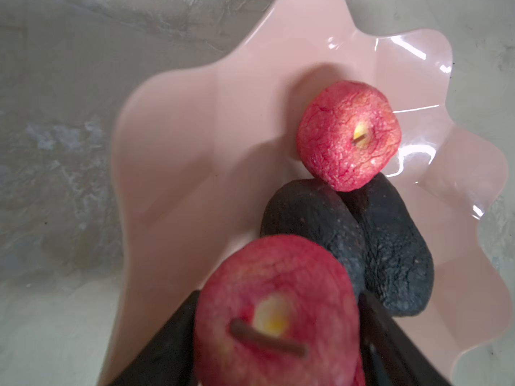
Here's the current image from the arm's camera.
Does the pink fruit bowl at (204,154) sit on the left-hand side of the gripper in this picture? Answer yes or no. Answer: Yes.
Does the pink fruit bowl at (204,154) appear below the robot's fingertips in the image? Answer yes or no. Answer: No.
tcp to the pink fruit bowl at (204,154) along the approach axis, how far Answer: 4.2 cm.
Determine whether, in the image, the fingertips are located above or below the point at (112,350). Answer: Above.
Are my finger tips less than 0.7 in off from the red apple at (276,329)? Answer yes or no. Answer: No.
